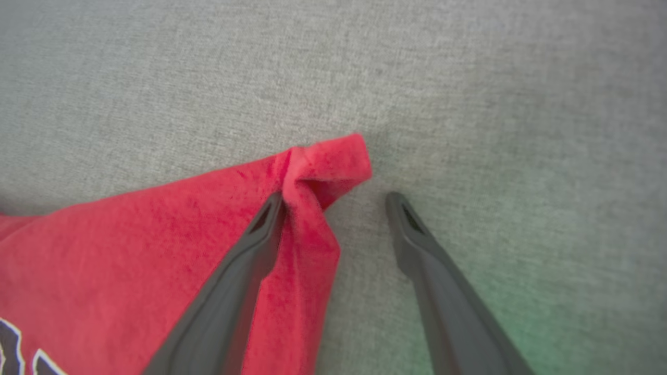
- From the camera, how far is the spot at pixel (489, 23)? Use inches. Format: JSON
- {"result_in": 4.2}
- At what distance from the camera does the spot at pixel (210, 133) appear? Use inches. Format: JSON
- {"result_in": 5.7}
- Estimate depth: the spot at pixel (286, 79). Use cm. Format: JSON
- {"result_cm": 13.2}
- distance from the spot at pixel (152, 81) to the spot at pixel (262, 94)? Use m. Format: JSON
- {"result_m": 0.079}
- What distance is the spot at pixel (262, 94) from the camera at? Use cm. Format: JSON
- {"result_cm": 13.6}
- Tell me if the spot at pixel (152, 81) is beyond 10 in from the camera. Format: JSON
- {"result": false}
